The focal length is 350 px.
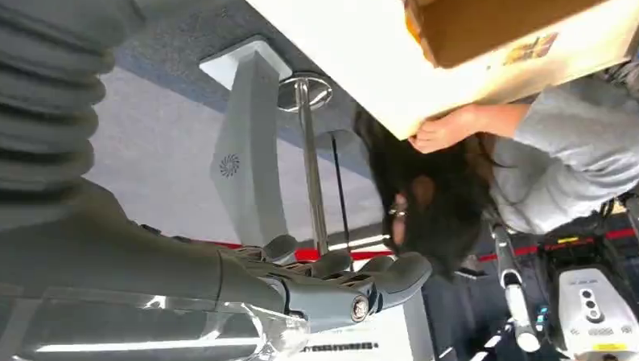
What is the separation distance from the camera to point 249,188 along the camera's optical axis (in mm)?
1270

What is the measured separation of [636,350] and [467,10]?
183.6cm

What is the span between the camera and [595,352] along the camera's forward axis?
4.762 ft

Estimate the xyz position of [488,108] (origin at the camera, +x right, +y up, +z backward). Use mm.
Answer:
(291, 123, -593)

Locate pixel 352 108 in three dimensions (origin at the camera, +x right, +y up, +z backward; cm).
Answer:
(19.7, 43.7, -210.2)

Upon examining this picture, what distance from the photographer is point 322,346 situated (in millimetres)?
5669

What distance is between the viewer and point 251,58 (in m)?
1.457

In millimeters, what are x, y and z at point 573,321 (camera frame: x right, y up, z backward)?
(1119, -621, -1498)

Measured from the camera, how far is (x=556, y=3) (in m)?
0.223

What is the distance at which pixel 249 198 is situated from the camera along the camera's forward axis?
1.260 metres

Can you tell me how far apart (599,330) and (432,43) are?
5.853ft

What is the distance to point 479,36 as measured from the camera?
24.7cm

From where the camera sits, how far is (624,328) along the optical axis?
55.65 inches

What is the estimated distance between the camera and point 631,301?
1438mm
